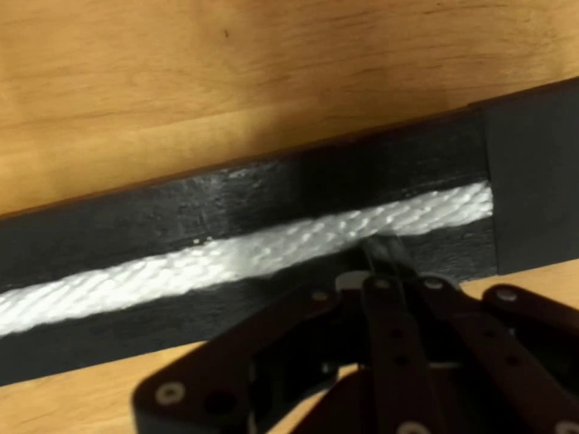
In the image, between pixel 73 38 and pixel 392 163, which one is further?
pixel 73 38

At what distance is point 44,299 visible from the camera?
0.575 feet

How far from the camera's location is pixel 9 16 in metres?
0.195

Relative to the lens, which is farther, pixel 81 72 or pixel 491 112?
pixel 81 72

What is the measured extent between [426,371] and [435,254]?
0.095m

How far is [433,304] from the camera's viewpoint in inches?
4.57

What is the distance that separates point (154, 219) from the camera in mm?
167

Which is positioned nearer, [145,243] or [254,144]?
[145,243]

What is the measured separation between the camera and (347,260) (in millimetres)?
172

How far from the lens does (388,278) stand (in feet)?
0.422

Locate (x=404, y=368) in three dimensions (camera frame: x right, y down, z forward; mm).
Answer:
(22, 29, 85)

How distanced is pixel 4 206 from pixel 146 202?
0.102 m

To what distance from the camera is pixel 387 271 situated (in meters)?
0.138

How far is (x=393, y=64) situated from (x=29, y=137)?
17.2 cm

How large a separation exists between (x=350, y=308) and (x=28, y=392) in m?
0.222

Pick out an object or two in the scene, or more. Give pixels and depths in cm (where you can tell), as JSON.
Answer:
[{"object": "black cover", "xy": [555, 175], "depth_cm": 16.3}, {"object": "white string", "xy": [157, 276]}]

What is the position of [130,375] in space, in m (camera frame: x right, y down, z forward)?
(-0.089, 0.089, 0.252)

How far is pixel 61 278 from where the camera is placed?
0.174m
